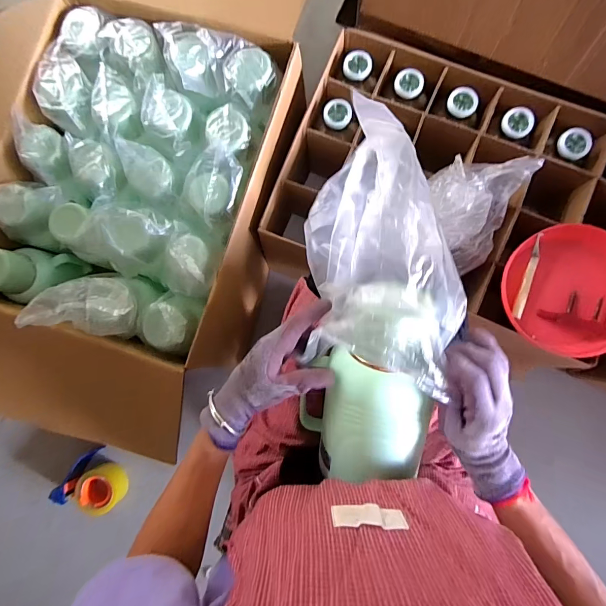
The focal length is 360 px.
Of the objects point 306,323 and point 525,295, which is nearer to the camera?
point 306,323

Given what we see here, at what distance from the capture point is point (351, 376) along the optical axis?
1.219ft

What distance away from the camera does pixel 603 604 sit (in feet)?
1.084

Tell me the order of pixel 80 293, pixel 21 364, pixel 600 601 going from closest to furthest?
pixel 600 601
pixel 80 293
pixel 21 364

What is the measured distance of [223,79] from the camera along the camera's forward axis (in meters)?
0.706

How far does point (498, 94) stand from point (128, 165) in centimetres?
72.5

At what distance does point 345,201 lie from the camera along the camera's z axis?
0.420 meters

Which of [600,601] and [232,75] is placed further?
[232,75]

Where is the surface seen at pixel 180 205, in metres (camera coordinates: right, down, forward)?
(-0.239, -0.191, 0.708)

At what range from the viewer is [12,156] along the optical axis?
2.365ft

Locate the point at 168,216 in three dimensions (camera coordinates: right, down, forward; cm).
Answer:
(-26.7, -17.2, 72.0)

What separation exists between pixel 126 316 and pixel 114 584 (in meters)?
0.405

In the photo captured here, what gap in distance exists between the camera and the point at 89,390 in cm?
87.9

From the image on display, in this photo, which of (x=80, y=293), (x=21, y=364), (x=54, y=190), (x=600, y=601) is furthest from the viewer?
(x=21, y=364)

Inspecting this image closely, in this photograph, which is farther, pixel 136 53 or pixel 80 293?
pixel 136 53

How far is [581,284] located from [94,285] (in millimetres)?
878

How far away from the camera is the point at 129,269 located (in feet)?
2.354

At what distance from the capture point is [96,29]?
721 millimetres

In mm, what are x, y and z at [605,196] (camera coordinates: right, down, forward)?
(651, -229, 780)

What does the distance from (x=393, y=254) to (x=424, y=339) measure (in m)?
0.085

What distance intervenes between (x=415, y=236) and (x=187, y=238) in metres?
0.452

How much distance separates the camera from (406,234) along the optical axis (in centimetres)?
33.4

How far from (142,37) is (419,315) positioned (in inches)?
30.73
